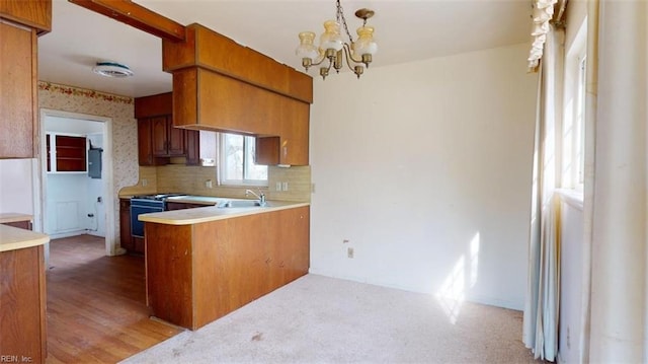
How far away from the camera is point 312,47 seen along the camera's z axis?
212 cm

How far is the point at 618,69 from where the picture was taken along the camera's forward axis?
78 centimetres

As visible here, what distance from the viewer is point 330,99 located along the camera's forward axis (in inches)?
161

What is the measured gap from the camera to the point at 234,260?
3.13 meters

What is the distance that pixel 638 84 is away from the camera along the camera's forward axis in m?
0.76

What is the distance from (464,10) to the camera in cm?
248

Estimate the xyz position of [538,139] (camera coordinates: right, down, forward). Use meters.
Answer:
(1.42, -0.28, 2.22)

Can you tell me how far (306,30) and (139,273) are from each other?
3.56 metres

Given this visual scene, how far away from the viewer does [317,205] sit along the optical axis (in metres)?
4.22

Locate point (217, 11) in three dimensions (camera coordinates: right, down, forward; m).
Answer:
(-0.79, -1.26, 2.48)

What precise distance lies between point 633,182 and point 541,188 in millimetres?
1603

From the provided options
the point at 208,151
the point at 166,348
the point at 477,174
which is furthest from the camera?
the point at 208,151

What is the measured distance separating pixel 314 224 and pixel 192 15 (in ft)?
8.63

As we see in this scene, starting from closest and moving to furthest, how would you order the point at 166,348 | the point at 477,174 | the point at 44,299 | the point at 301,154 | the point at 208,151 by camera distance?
the point at 44,299
the point at 166,348
the point at 477,174
the point at 301,154
the point at 208,151

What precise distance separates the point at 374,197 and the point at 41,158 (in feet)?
14.5

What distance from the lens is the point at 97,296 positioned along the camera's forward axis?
343cm

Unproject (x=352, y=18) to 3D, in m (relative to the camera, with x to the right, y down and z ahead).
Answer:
(0.22, -1.26, 2.59)

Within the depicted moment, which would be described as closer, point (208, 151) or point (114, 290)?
point (114, 290)

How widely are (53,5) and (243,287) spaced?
2.67 meters

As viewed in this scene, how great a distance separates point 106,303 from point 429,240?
328 centimetres

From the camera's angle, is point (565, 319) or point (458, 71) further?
point (458, 71)

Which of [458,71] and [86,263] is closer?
[458,71]

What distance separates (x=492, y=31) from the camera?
2.83 m
